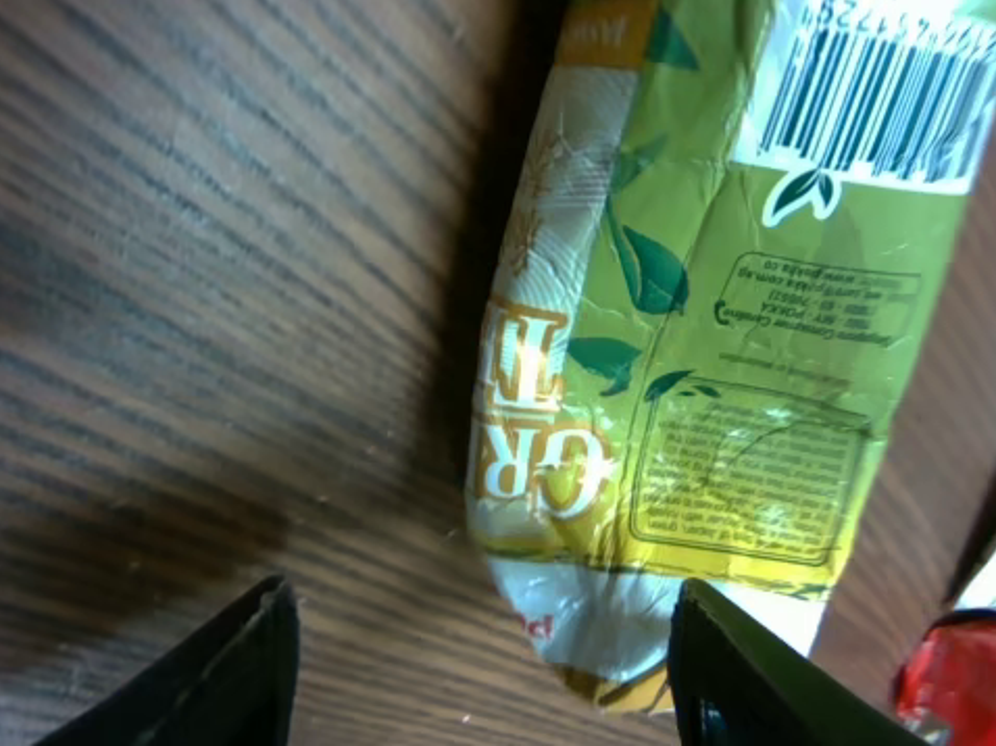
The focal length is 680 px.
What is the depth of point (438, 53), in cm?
10.3
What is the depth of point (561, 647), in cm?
11.6
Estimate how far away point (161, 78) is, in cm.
8.3
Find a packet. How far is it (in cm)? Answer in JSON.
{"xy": [763, 128], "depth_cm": 9.0}
